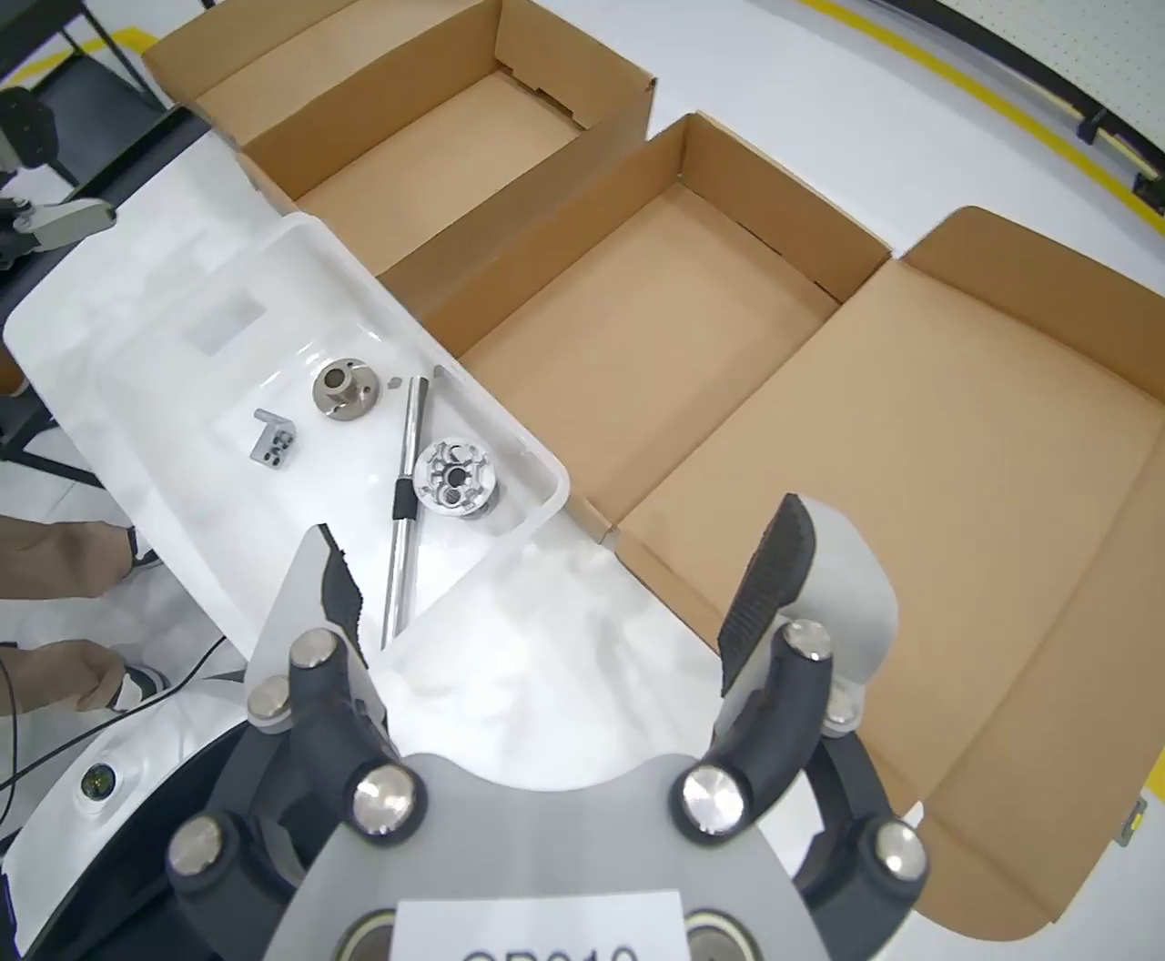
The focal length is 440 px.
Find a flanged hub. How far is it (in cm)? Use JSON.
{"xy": [342, 388], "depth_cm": 35.4}
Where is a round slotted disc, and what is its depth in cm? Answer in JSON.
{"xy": [453, 478], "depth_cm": 34.3}
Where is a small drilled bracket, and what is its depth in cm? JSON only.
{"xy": [272, 445], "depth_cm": 35.1}
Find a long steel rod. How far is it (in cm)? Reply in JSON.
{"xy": [403, 510], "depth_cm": 34.2}
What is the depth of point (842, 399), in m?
0.30
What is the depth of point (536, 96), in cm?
44.9
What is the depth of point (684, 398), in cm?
38.0
